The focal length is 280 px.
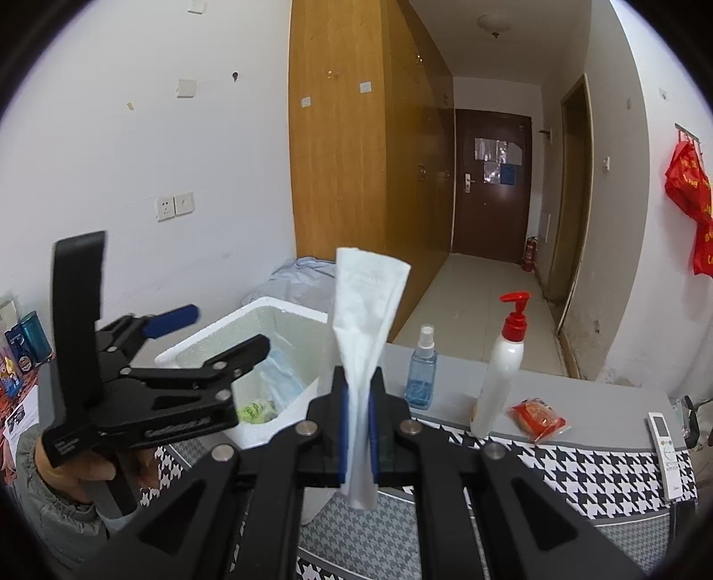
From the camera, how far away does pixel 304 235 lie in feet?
5.17

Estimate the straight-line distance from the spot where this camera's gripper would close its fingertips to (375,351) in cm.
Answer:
2.5

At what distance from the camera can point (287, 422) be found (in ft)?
0.55

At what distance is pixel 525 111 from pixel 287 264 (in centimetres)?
346.8

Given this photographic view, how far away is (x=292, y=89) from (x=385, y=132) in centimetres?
65.5

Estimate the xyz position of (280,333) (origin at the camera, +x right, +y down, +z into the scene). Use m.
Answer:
(-0.097, 0.038, 0.337)

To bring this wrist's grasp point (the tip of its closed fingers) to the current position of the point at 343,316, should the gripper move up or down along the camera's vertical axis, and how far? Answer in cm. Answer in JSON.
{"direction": "up", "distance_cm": 3.0}

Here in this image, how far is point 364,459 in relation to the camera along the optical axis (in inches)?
3.71

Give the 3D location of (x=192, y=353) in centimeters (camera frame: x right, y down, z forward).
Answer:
(-17.5, 5.3, 24.9)

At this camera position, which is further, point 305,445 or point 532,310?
point 532,310

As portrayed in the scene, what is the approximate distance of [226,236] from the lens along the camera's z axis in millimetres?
1149

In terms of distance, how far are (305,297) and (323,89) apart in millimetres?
1121

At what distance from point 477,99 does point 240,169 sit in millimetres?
3269

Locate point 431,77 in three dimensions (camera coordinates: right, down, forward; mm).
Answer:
(635, -1932, 1673)

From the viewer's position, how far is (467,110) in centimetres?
268.7

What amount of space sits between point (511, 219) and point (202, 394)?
380.3cm

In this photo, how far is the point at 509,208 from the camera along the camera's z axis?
3.02 metres

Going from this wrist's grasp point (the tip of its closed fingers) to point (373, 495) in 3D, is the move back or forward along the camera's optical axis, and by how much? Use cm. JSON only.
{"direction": "back", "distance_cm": 3.9}

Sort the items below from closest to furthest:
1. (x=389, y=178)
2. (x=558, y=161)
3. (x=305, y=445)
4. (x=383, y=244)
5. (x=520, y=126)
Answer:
(x=305, y=445) → (x=389, y=178) → (x=383, y=244) → (x=558, y=161) → (x=520, y=126)

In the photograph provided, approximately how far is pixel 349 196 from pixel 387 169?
0.25 m

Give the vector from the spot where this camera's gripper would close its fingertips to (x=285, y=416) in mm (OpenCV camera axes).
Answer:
(-50, 41, 42)

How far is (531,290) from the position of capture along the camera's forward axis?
249.0 centimetres

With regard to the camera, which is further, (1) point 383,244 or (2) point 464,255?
(2) point 464,255

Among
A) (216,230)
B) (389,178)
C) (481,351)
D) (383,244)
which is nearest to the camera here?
(216,230)

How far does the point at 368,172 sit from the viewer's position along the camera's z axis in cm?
124.1

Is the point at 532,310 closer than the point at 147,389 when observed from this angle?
No

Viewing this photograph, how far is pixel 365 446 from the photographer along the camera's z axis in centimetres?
9.6
